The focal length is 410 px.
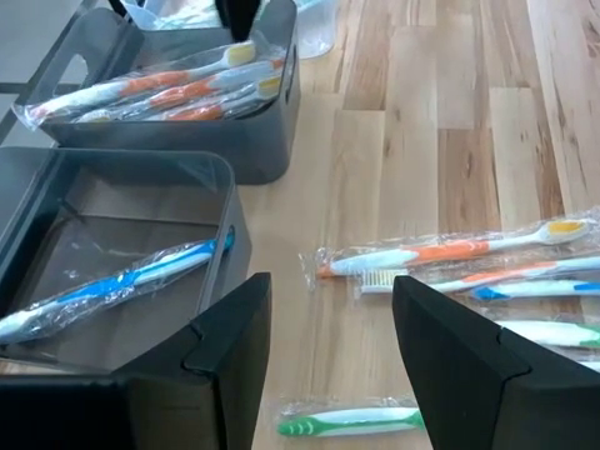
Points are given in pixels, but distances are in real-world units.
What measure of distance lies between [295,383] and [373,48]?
32.3 centimetres

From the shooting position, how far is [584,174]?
0.984 ft

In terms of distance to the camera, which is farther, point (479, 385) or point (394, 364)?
point (394, 364)

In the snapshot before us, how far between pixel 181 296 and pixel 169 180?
0.103 meters

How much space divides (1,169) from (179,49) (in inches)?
7.50

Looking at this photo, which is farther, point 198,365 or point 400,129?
point 400,129

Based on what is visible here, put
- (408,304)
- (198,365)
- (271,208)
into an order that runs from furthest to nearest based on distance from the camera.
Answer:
(271,208)
(408,304)
(198,365)

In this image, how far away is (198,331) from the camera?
72mm

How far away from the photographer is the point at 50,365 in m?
0.275

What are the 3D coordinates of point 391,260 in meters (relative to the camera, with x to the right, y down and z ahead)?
(0.064, 0.025, 0.284)

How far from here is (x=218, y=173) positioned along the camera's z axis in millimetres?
264

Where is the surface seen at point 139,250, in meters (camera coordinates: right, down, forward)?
(-0.127, 0.020, 0.321)

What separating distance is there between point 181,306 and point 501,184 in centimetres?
25.5

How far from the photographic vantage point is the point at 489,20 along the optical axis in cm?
40.2

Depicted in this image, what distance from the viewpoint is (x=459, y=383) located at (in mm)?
71

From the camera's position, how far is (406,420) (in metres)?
0.233

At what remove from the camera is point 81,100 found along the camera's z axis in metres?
0.308

